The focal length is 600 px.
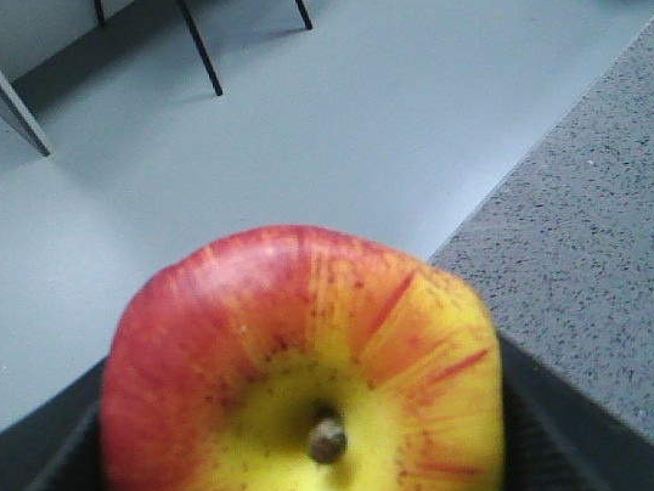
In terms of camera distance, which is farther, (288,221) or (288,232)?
(288,221)

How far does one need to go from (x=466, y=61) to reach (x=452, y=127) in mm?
238

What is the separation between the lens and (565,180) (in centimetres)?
39.7

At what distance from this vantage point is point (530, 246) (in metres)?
0.374

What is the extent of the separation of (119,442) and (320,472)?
0.092 ft

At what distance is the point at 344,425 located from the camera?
0.087 metres

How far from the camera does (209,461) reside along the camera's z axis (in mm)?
82

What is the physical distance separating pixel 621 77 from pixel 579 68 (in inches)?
50.76

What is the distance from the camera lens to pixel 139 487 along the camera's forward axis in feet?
0.265

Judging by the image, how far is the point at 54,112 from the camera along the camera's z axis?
1.645m

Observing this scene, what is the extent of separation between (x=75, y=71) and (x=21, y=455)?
1.864m

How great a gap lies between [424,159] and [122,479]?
1450 millimetres

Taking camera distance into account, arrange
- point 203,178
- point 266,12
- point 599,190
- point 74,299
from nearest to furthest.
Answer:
point 599,190, point 74,299, point 203,178, point 266,12

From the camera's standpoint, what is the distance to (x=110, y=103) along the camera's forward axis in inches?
64.88

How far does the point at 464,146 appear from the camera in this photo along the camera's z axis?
1.497m

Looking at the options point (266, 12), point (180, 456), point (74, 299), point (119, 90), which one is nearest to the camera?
point (180, 456)

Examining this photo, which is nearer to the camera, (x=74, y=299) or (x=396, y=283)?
(x=396, y=283)

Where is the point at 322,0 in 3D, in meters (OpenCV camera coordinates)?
(-0.013, -0.744, 1.807)

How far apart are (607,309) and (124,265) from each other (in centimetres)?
121.2

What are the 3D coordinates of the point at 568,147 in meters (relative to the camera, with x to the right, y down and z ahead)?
(0.164, -0.067, 0.411)

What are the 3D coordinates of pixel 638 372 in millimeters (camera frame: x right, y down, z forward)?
(168, 69, 331)

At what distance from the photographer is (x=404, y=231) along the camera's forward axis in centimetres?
138.5

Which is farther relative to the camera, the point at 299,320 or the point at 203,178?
the point at 203,178
